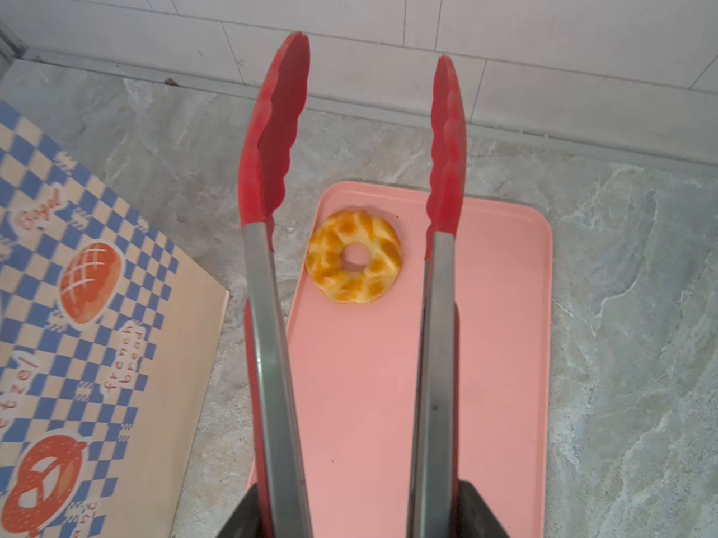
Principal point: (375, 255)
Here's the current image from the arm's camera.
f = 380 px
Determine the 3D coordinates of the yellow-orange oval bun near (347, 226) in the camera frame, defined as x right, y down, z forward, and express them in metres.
(-0.013, -0.065, 0.417)
